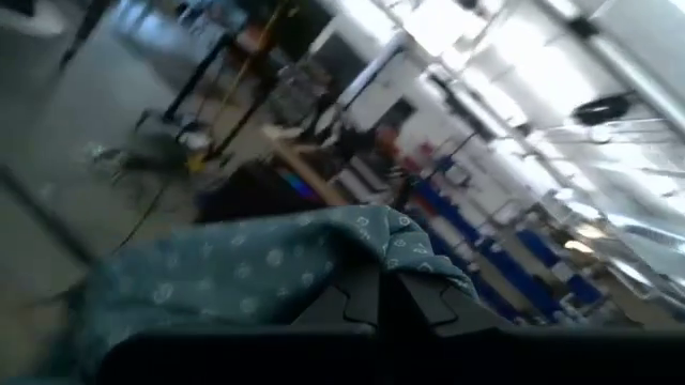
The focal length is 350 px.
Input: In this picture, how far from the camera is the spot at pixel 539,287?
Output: ~10.0 feet.
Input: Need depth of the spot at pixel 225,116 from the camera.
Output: ~8.6 feet.
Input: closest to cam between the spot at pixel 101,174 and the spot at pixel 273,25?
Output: The spot at pixel 101,174.
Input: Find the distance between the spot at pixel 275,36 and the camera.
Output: ~7.6 feet.
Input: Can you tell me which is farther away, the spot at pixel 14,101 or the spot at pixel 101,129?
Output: The spot at pixel 101,129.
